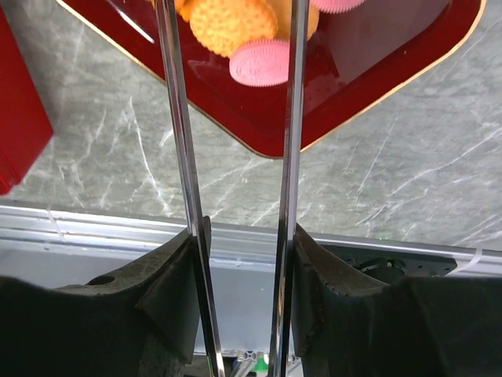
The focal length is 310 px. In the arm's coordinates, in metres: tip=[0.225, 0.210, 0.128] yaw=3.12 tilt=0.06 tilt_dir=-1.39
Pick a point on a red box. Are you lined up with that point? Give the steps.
Red box: at (25, 126)
Where the gripper would land: (252, 99)
Gap right in the image ≈ -0.161 m
Gap up in the image ≈ -0.004 m
Image right, in the arm's axes = (cos(yaw), sin(yaw)) = (cos(3.12), sin(3.12)) = (-1.000, 0.022)
Image up, in the arm's axes = (-sin(yaw), cos(yaw)) = (-0.022, -1.000)
Move = gap right · image right + gap up · image up = -0.161 · (-1.000, 0.022) + (-0.004) · (-0.022, -1.000) = (0.161, 0.000) m
New position = tip + move = (0.225, 0.210) + (0.161, 0.000) = (0.386, 0.210) m
Length of the move = √(0.161² + 0.000²) = 0.161 m
Lined up (within 0.02 m)? 0.161 ≥ 0.02, so no
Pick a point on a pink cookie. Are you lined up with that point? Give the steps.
Pink cookie: at (259, 63)
Where the gripper would land: (252, 99)
Gap right in the image ≈ 0.005 m
Gap up in the image ≈ 0.037 m
Image right, in the arm's axes = (cos(yaw), sin(yaw)) = (cos(3.12), sin(3.12)) = (-1.000, 0.022)
Image up, in the arm's axes = (-sin(yaw), cos(yaw)) = (-0.022, -1.000)
Move = gap right · image right + gap up · image up = 0.005 · (-1.000, 0.022) + 0.037 · (-0.022, -1.000) = (-0.006, -0.037) m
New position = tip + move = (0.225, 0.210) + (-0.006, -0.037) = (0.219, 0.173) m
Length of the move = √((-0.006)² + (-0.037)²) = 0.037 m
Lined up (within 0.02 m)? 0.037 ≥ 0.02, so no
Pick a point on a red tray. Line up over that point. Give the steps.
Red tray: at (369, 50)
Where the gripper would land: (252, 99)
Gap right in the image ≈ 0.077 m
Gap up in the image ≈ 0.036 m
Image right, in the arm's axes = (cos(yaw), sin(yaw)) = (cos(3.12), sin(3.12)) = (-1.000, 0.022)
Image up, in the arm's axes = (-sin(yaw), cos(yaw)) = (-0.022, -1.000)
Move = gap right · image right + gap up · image up = 0.077 · (-1.000, 0.022) + 0.036 · (-0.022, -1.000) = (-0.078, -0.034) m
New position = tip + move = (0.225, 0.210) + (-0.078, -0.034) = (0.147, 0.176) m
Length of the move = √((-0.078)² + (-0.034)²) = 0.085 m
Lined up already (within 0.02 m)? 0.085 ≥ 0.02, so no
